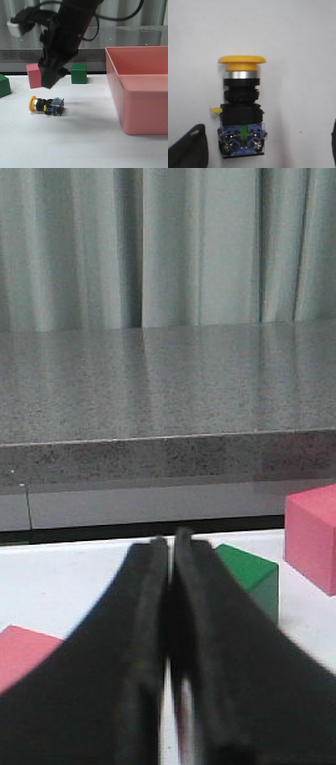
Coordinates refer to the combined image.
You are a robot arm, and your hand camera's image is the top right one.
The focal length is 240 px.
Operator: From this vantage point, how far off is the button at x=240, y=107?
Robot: 7.1 inches
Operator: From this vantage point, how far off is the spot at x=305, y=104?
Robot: 8.8 inches
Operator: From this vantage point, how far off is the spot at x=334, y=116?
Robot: 9.1 inches
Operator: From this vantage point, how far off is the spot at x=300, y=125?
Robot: 8.8 inches
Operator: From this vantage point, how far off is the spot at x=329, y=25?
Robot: 9.0 inches
